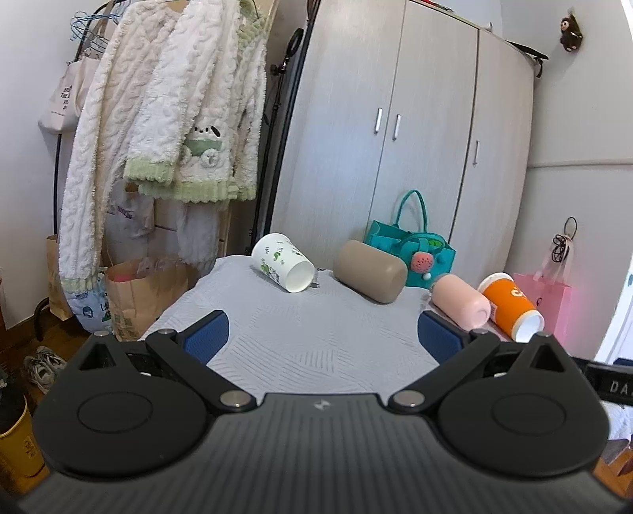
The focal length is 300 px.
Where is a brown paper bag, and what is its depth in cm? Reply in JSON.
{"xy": [137, 302], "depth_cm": 81.2}
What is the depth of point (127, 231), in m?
1.092
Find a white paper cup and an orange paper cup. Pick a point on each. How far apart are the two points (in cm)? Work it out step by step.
White paper cup: at (275, 256), depth ≈ 42.0 cm
Orange paper cup: at (515, 314), depth ≈ 37.9 cm
Offset across the image ≈ 37.9 cm
Depth offset = 42.0 − 37.9 = 4.1 cm
Total distance = √(offset across the image² + depth offset²) = √(37.9² + 4.1²) = 38.1 cm
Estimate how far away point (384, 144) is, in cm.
100.4
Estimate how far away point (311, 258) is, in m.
1.073
